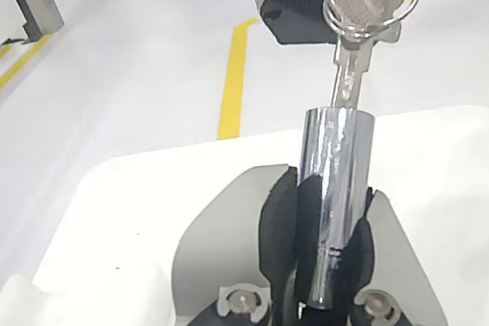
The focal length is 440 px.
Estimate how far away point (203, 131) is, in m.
1.924
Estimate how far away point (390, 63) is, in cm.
218.7
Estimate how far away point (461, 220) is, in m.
0.460
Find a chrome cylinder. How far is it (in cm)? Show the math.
Pixel: (337, 136)
Edges: (319, 307), (341, 107)
Size in the image = √((341 - 319)² + (307 - 107)²) = 201 px
Actual size ≈ 5.4 cm
Depth = focal length · actual size / size in the image = 440 · 5.4 / 201 = 11.8 cm
